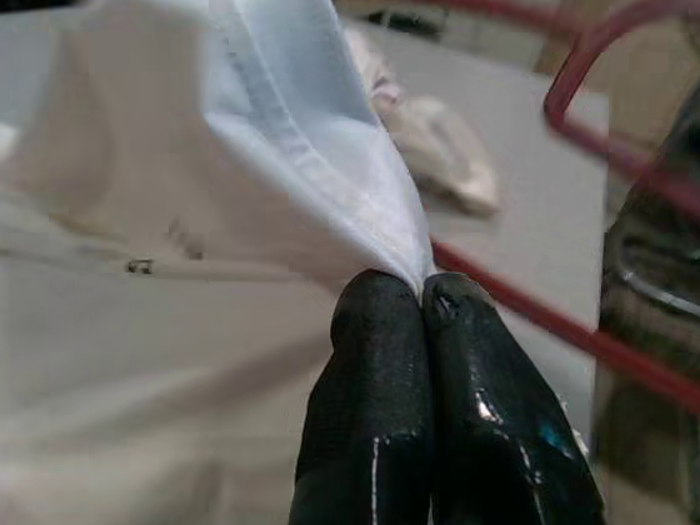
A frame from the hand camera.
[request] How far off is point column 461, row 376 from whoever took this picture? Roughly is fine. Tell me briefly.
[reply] I'd estimate 0.06 meters.
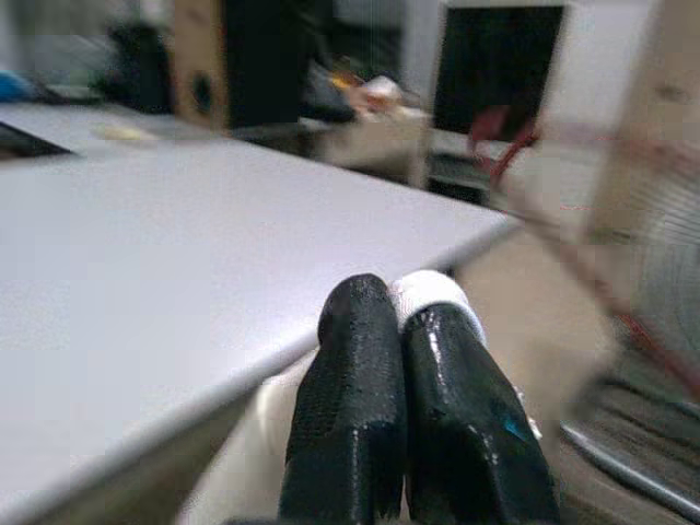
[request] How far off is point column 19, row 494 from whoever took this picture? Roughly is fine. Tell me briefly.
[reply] I'd estimate 0.21 meters.
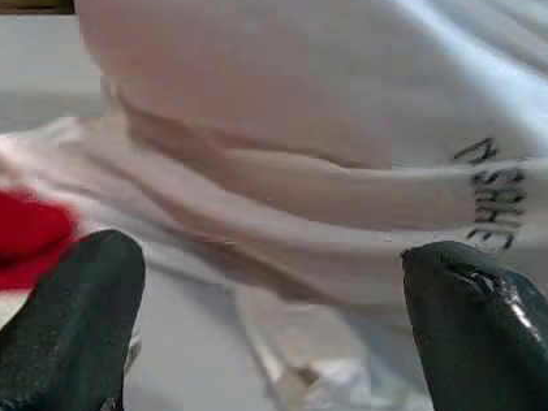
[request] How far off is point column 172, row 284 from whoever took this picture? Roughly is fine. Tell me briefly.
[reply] I'd estimate 0.28 meters.
